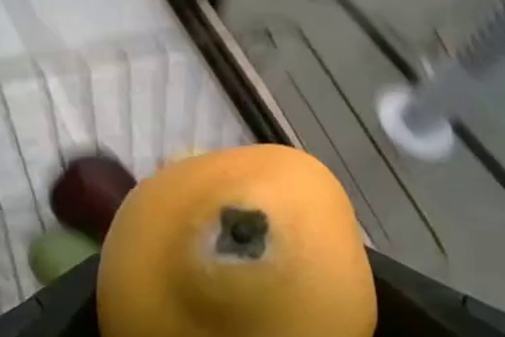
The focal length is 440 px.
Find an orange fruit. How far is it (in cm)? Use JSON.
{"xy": [234, 279], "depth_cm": 6.7}
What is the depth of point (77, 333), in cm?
7.0
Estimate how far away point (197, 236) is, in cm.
7.0
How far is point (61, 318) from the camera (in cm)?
6.7
